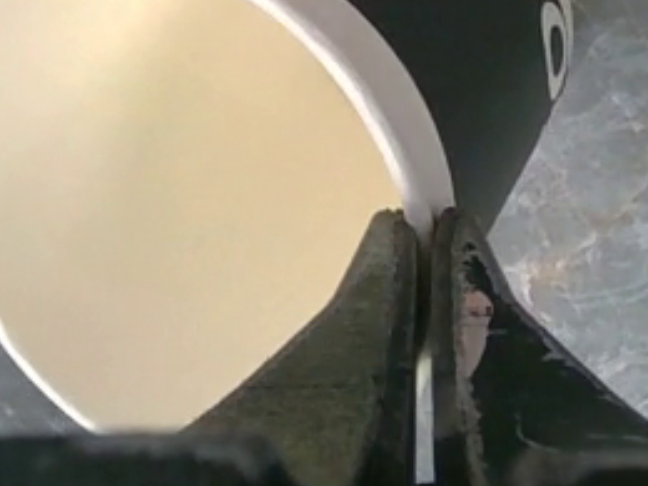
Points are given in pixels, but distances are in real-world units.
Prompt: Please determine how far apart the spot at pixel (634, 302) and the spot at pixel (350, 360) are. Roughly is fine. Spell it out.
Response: Eight inches

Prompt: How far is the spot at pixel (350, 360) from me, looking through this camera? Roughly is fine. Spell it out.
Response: Four inches

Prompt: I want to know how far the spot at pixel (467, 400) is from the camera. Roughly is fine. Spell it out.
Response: Three inches

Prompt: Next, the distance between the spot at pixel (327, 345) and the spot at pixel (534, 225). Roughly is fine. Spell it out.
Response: Seven inches

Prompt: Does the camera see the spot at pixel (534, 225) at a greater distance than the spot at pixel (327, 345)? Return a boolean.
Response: True

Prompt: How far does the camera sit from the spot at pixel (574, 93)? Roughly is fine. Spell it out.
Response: Ten inches

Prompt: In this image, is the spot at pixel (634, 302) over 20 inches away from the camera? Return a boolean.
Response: False

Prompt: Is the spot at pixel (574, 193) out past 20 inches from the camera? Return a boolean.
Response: False

